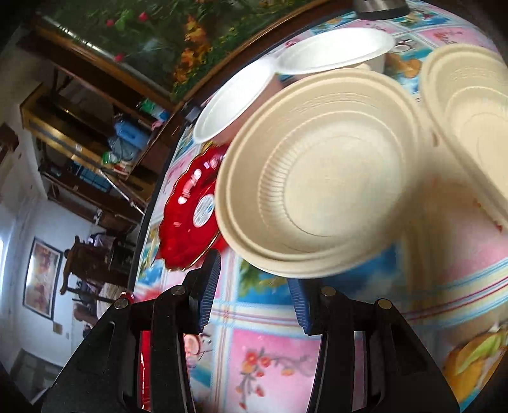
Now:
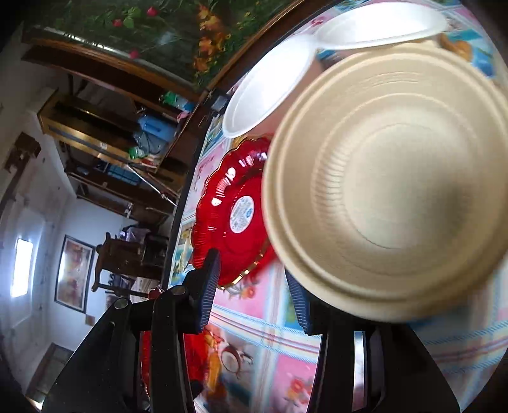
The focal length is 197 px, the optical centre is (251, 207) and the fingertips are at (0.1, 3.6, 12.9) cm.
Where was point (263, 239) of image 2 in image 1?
[218, 230]
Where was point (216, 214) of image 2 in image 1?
[181, 212]
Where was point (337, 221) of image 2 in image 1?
[277, 215]
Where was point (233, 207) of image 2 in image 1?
[197, 205]
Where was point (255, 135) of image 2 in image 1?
[219, 141]
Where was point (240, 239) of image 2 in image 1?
[201, 231]
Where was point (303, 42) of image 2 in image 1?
[266, 65]
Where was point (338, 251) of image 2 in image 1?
[277, 239]
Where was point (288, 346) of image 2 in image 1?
[241, 320]
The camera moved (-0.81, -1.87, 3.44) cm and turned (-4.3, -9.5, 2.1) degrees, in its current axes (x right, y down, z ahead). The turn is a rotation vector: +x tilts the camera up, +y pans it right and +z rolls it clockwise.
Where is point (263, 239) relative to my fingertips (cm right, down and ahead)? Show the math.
In image 1: (218, 230)
Lens distortion: small
With the camera's turn undone = (218, 230) rotated by (4.3, 9.5, -2.1) degrees = (252, 215)
Parallax in y = 215 - 239 = -24 px
Pixels from centre = 215 - 207 = 8 px
Depth = (focal length * move down - pixels from centre * move ahead) / parallax = (197 * (-1.87) - 8 * 3.44) / (-24) = (-368.39 - 27.52) / (-24) = -395.91 / (-24) = 16.5 cm
Right of the camera = (x - centre x) * depth / focal length = (263 - 251) * 16.5 / 197 = 1.0 cm
Down from the camera = (y - centre y) * depth / focal length = (239 - 207) * 16.5 / 197 = 2.7 cm
From the fingertips = (right, down, depth) - fingertips = (1.0, 2.7, 16.5) - (0.1, 3.6, 12.9) = (0.9, -0.9, 3.6) cm
Between the fingers? no
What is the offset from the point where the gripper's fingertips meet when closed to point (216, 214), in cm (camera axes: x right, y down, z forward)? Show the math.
In image 1: (181, 212)
Lens distortion: small
With the camera's turn undone = (181, 212) rotated by (4.3, 9.5, -2.1) degrees = (216, 199)
Parallax in y = 199 - 214 = -15 px
Pixels from centre = 199 - 207 = -8 px
Depth = (focal length * move down - pixels from centre * move ahead) / parallax = (197 * (-1.87) - (-8) * 3.44) / (-15) = (-368.39 - (-27.52)) / (-15) = -340.87 / (-15) = 22.7 cm
Right of the camera = (x - centre x) * depth / focal length = (216 - 251) * 22.7 / 197 = -4.0 cm
Down from the camera = (y - centre y) * depth / focal length = (214 - 207) * 22.7 / 197 = 0.8 cm
From the fingertips = (right, down, depth) - fingertips = (-4.0, 0.8, 22.7) - (0.1, 3.6, 12.9) = (-4.1, -2.8, 9.8) cm
Between the fingers? no
